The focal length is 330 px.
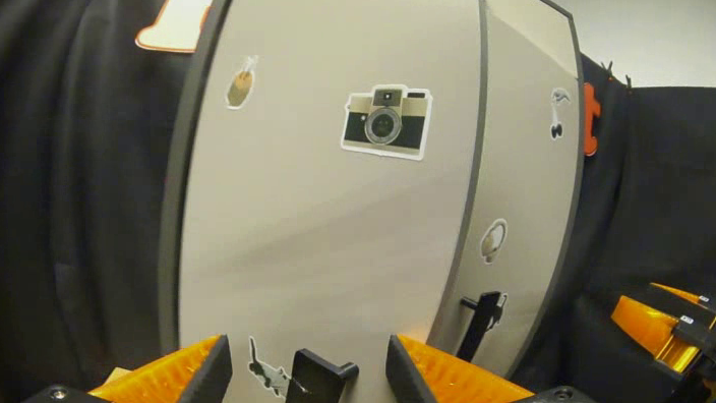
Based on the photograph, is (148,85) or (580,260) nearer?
(148,85)

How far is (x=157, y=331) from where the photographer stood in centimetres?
59.2

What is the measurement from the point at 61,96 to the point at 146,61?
0.201 metres

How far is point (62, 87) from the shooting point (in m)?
0.403

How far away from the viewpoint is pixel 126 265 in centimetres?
54.9

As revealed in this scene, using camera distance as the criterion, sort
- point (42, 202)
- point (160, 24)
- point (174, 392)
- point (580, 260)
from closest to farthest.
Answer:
point (174, 392), point (42, 202), point (160, 24), point (580, 260)

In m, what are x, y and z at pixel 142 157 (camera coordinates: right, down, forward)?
(-0.420, -0.100, 0.533)

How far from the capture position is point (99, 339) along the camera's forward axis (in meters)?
0.521

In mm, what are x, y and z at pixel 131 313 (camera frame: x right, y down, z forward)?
(-502, 297, 565)

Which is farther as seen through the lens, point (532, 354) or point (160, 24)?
point (532, 354)

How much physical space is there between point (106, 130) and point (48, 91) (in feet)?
0.551

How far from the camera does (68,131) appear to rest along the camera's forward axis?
0.436 metres

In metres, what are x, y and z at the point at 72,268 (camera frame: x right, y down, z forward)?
(-0.579, 0.162, 0.464)

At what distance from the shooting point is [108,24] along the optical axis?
43.8cm

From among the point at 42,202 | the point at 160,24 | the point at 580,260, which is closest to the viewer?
the point at 42,202

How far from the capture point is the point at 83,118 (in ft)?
1.494

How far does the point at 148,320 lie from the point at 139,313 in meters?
0.027

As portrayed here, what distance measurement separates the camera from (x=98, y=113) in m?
0.472

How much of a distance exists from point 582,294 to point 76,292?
1.269 metres

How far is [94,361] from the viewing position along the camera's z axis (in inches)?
19.34

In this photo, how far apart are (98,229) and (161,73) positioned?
0.388 metres

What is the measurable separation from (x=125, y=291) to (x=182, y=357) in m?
0.638
